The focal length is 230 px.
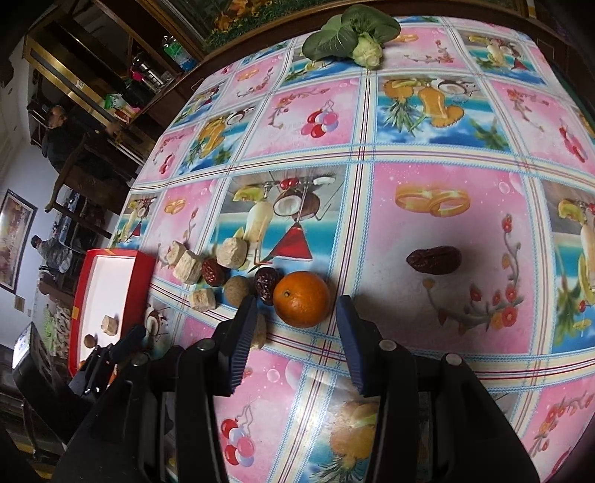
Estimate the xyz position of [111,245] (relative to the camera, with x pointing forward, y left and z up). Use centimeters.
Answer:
(32.7, 34.3, -0.1)

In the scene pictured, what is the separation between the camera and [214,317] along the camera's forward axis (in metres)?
0.17

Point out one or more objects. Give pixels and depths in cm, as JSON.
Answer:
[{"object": "counter", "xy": [446, 178], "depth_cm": 12.9}, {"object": "orange", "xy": [302, 298], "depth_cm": 11.7}]

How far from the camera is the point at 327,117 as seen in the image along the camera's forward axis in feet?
0.67

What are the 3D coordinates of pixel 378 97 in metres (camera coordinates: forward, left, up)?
(0.185, -0.084, 0.149)

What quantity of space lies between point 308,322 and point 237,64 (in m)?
0.54

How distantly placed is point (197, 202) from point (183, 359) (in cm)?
21.1

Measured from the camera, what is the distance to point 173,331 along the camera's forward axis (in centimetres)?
18.8

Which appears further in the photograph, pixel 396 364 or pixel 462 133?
pixel 462 133

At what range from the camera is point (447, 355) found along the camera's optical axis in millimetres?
64

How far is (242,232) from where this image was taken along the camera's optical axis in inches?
7.59

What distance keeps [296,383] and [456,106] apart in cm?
26.3

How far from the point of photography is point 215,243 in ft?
0.67

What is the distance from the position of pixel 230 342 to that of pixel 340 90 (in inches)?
10.35

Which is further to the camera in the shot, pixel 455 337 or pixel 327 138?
pixel 327 138

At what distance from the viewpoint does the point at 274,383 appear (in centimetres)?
13.1

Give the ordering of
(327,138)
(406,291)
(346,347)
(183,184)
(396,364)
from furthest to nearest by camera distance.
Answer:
(183,184) > (327,138) > (406,291) > (346,347) > (396,364)

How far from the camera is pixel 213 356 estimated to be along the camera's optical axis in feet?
0.23
